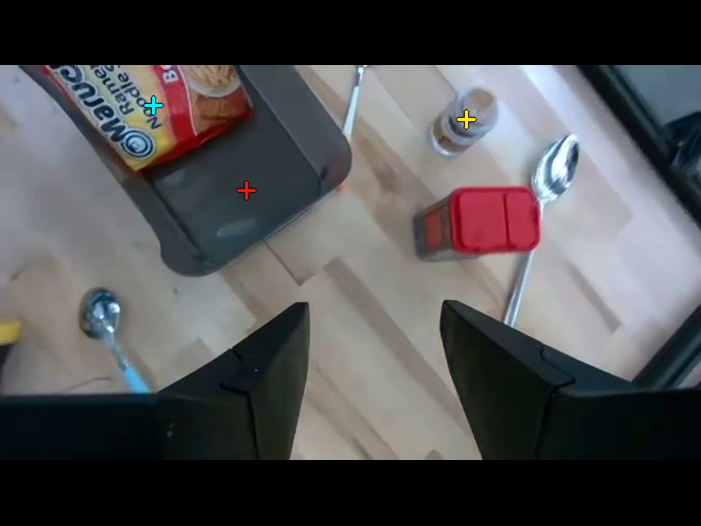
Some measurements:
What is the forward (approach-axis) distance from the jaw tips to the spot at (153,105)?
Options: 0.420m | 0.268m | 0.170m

0.170m

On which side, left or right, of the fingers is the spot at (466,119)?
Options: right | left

right

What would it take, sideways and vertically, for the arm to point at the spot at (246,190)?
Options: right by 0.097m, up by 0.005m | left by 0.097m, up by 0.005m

left by 0.097m, up by 0.005m

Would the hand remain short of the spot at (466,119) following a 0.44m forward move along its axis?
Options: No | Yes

No

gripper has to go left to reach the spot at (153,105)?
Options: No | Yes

Yes

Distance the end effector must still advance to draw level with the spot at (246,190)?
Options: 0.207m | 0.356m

0.207m

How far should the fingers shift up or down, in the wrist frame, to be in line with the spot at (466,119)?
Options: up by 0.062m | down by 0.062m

up by 0.062m

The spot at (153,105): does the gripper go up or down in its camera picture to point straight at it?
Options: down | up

up

